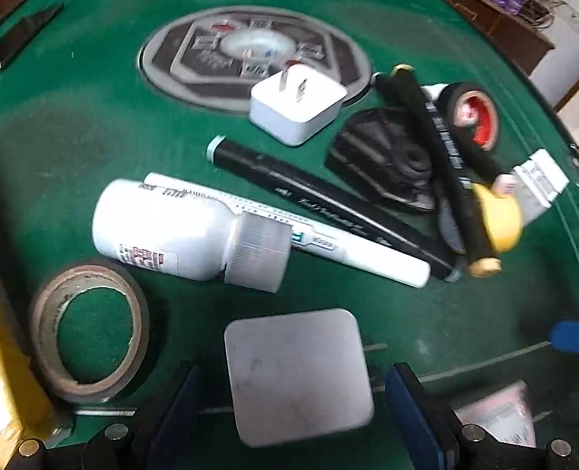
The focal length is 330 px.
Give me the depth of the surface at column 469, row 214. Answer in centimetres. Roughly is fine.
I'd say 14 centimetres.
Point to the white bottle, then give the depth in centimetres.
column 188, row 236, 11 centimetres
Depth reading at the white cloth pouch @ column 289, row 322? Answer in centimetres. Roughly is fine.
This photo doesn't show any white cloth pouch.
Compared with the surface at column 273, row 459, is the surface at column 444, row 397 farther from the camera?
yes
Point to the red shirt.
I can't spot any red shirt.
